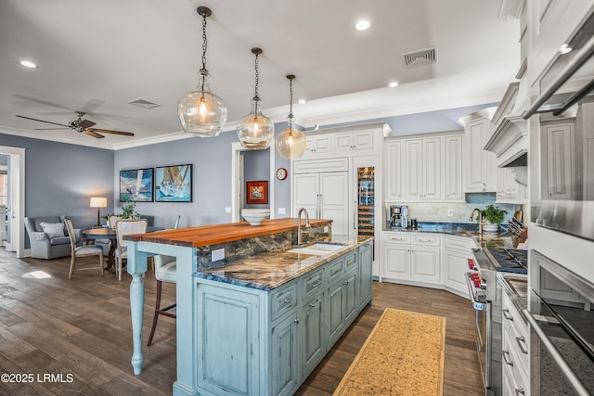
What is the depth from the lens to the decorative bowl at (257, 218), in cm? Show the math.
Edge pixels: (241, 214), (269, 214)
Actual span across the view ≈ 28.1 cm
Span in the image = 269 - 241 = 28 px
Focal length ≈ 290 px
Distance = focal length × actual span / span in the image = 290 × 28.1 / 28 = 291.0 cm
